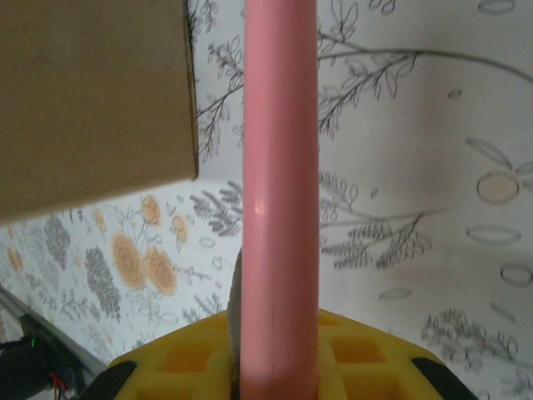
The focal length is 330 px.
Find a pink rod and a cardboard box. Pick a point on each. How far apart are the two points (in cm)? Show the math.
Pink rod: at (280, 242), depth ≈ 5.3 cm
Cardboard box: at (98, 102), depth ≈ 11.3 cm
Gap in the image plane ≈ 7.4 cm
Depth gap = 11.3 - 5.3 = 6.0 cm
Total distance = √(gap in the image plane² + depth gap²) = √(7.4² + 6.0²) = 9.5 cm
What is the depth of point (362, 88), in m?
0.10
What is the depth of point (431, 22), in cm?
8.1
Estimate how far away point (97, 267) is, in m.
0.26
